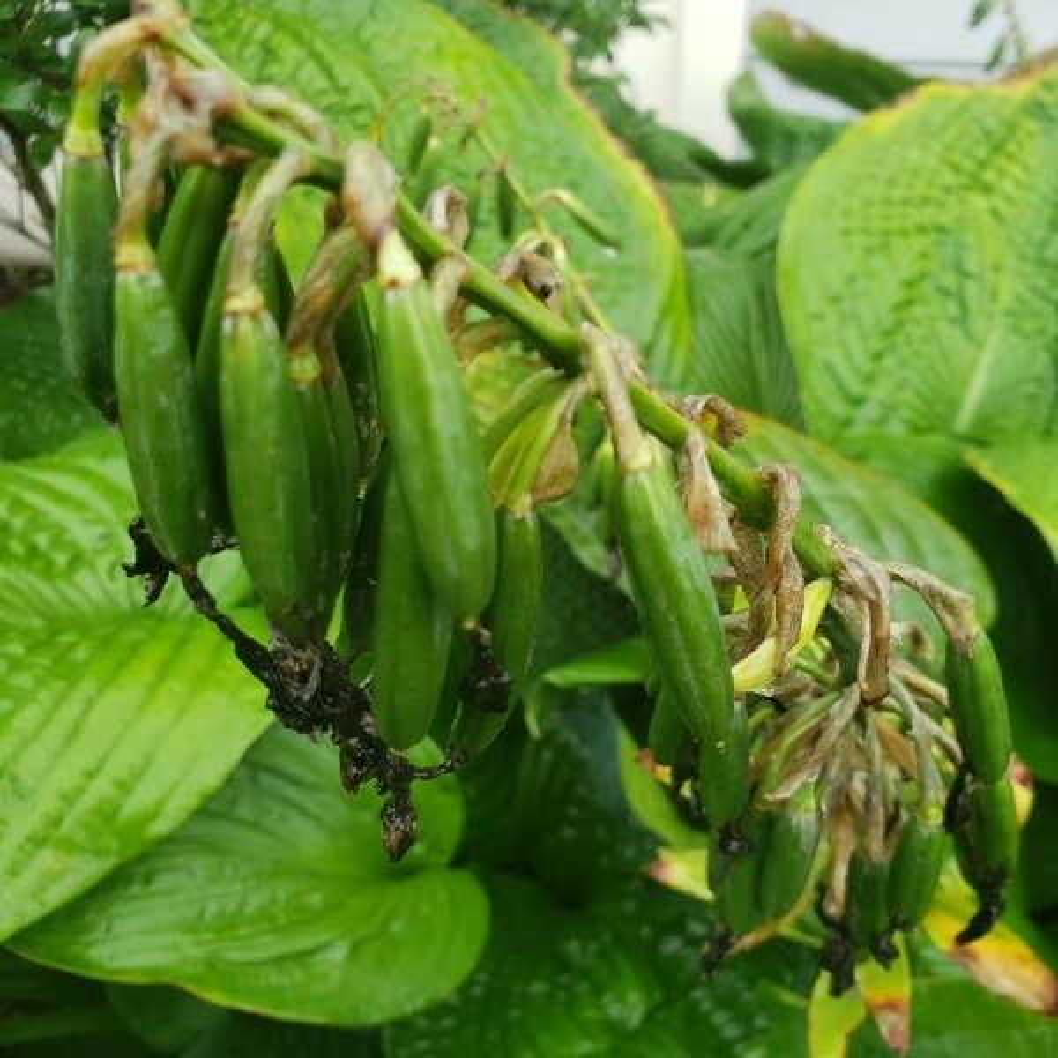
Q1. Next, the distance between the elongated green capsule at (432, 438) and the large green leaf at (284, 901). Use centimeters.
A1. 25.8 cm

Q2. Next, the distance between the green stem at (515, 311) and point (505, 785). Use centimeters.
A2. 32.3 cm

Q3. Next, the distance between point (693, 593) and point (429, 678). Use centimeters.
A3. 3.5 cm

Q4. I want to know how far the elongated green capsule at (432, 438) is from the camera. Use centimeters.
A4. 24.3 cm

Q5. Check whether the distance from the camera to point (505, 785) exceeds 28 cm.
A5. Yes

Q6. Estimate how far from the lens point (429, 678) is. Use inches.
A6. 10.4 in

